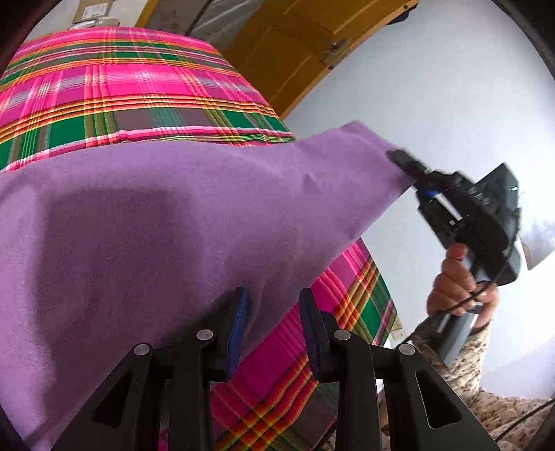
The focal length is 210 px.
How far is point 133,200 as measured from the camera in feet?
0.308

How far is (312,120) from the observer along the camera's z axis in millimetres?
1155

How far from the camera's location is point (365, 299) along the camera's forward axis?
22.1 centimetres

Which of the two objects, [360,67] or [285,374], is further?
[360,67]

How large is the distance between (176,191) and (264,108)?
0.886 feet

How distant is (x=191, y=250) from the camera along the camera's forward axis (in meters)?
0.107

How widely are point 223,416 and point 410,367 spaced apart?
0.096m

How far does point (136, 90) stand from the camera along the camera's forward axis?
0.150 meters

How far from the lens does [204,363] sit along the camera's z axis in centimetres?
6.4

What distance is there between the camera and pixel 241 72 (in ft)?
3.713

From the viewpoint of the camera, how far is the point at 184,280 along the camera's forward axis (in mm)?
102

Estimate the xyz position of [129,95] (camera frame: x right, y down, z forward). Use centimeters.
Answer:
(-15.0, -14.5, 14.1)

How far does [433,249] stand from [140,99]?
1202 mm

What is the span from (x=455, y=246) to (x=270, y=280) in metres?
0.201

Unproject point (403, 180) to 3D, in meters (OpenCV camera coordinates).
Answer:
(0.134, -0.062, 0.192)

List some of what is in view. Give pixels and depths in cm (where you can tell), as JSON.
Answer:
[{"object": "speckled sleeve", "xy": [475, 350]}, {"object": "purple garment", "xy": [166, 222], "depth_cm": 10.3}, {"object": "pale wall", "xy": [433, 86]}, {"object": "wooden door", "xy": [295, 48]}]

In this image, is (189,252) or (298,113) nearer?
(189,252)

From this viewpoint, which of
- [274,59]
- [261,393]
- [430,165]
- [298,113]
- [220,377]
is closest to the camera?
[220,377]
